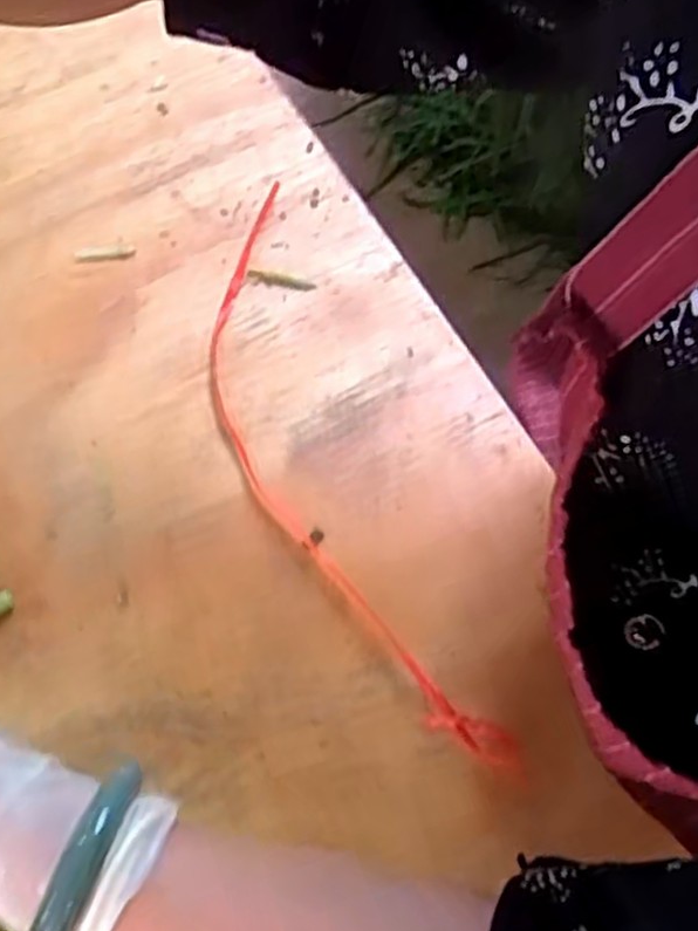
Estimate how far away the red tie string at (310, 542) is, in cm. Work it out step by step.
Edges: (266, 195), (503, 766)
Real size ≈ 28.6 cm
Size in pixels = sqrt((503 - 266)^2 + (766 - 195)^2) = 618 px
Focal length ≈ 840 px
Distance from the camera = focal length * real size / size in pixels = 840 * 28.6 / 618 = 38.9 cm
